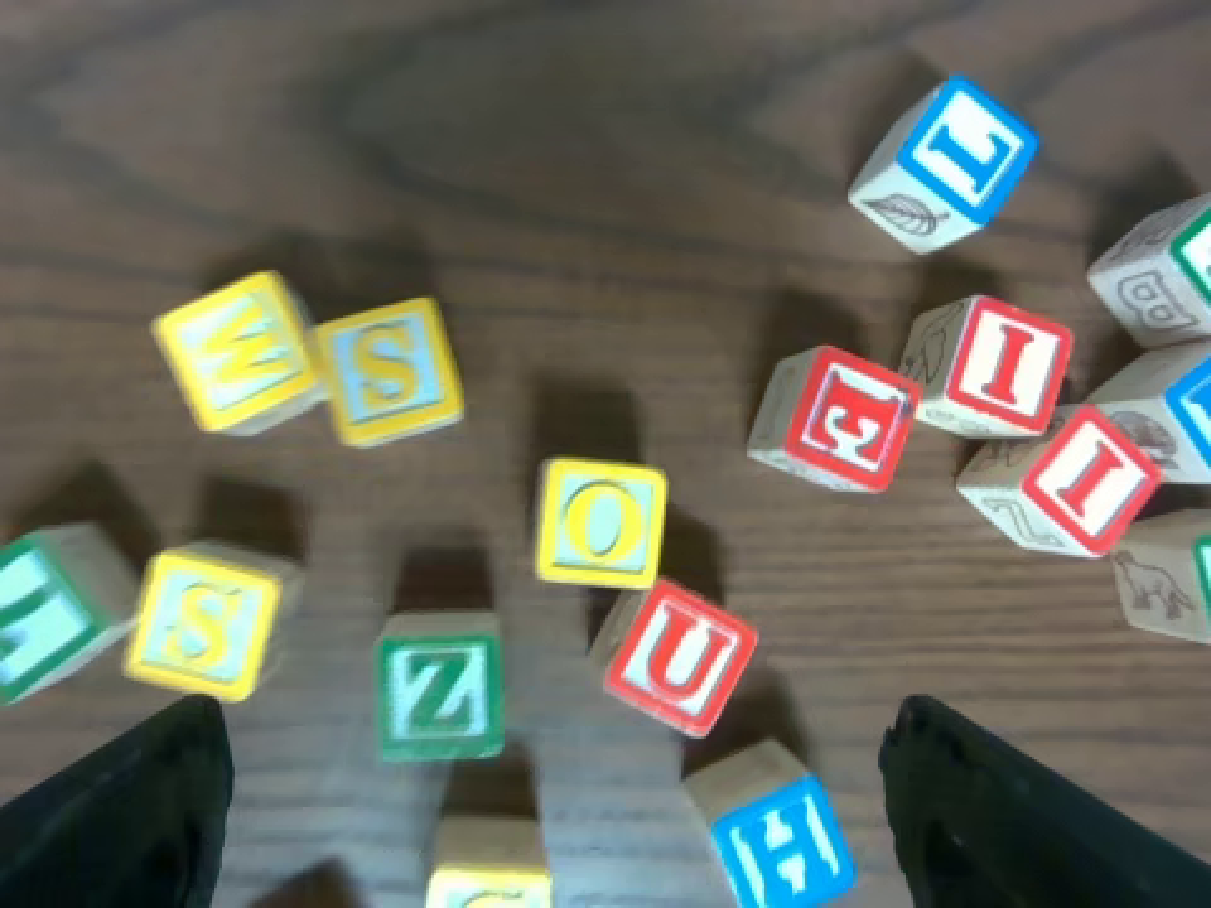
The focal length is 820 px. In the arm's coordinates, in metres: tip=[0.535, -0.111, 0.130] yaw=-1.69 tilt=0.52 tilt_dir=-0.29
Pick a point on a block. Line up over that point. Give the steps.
Block: at (26, 619)
Going straight down, the gripper lands at: (498, 604)
Gap right in the picture ≈ -0.111 m
Gap up in the picture ≈ 0.000 m
Picture right, in the arm's axes = (cos(yaw), sin(yaw)) = (cos(-1.69), sin(-1.69)) = (-0.119, -0.993)
Picture up, in the arm's axes = (-sin(yaw), cos(yaw)) = (0.993, -0.119)
Move = gap right × picture right + gap up × picture up = -0.111 × (-0.119, -0.993) + 0.000 × (0.993, -0.119) = (0.013, 0.110) m
Goal = tip + move = (0.535, -0.111) + (0.013, 0.110) = (0.548, -0.001) m
Length of the move = √(0.013² + 0.110²) = 0.111 m
Lined up already (within 0.02 m)? 0.111 ≥ 0.02, so no
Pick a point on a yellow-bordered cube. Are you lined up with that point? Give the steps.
Yellow-bordered cube: at (384, 344)
Going straight down, the gripper lands at: (498, 604)
Gap right in the picture ≈ -0.030 m
Gap up in the picture ≈ 0.066 m
Picture right, in the arm's axes = (cos(yaw), sin(yaw)) = (cos(-1.69), sin(-1.69)) = (-0.119, -0.993)
Picture up, in the arm's axes = (-sin(yaw), cos(yaw)) = (0.993, -0.119)
Move = gap right × picture right + gap up × picture up = -0.030 × (-0.119, -0.993) + 0.066 × (0.993, -0.119) = (0.069, 0.022) m
Goal = tip + move = (0.535, -0.111) + (0.069, 0.022) = (0.604, -0.089) m
Length of the move = √(0.069² + 0.022²) = 0.072 m
Lined up (within 0.02 m)? 0.072 ≥ 0.02, so no
